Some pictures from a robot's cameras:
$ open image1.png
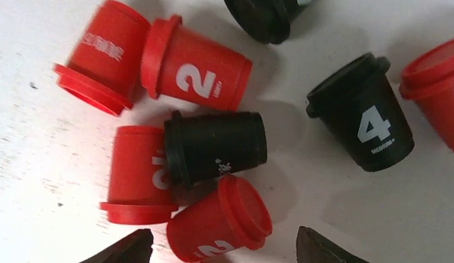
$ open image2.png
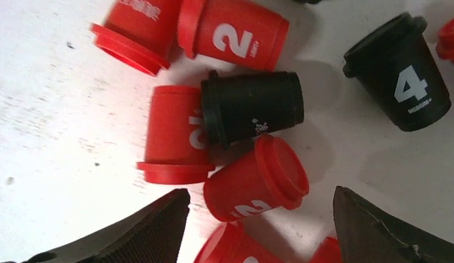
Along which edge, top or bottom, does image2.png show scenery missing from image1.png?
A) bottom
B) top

A

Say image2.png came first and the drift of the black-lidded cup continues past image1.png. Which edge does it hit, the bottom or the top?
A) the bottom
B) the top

A

